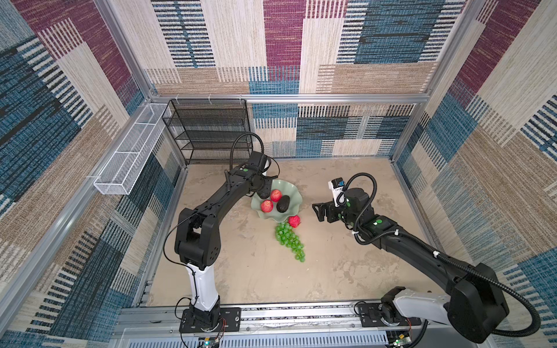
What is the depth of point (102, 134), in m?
0.711
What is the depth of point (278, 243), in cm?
91.1
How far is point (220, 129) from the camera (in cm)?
111.9
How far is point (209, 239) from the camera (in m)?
0.498
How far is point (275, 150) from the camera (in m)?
1.234
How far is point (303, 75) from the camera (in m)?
0.908
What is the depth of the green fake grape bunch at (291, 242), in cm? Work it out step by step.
Actual span ~ 17.6 cm
Edges: (278, 224), (304, 259)
Span in pixels = sqrt((304 - 278)**2 + (259 - 224)**2) = 44 px
Focal length ~ 220 px
Distance = focal length * actual span / span in pixels = 220 * 17.6 / 44 = 88.0 cm
